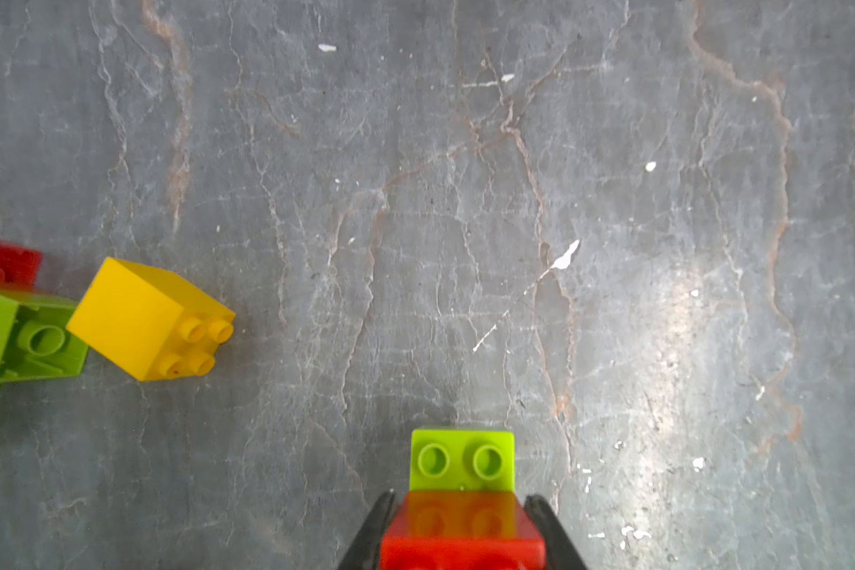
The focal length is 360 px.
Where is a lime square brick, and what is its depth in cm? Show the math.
Location: (457, 458)
Endpoints: (411, 459), (514, 460)
Size in pixels = sqrt((514 - 411)^2 + (460 - 459)^2) = 103 px
Real size ≈ 3.0 cm
Depth = focal length * real size / size in pixels = 360 * 3.0 / 103 = 10.5 cm
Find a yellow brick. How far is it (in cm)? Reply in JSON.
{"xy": [158, 326], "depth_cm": 14.2}
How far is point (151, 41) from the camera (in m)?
0.182
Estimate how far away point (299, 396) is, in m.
0.170
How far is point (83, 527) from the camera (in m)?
0.172
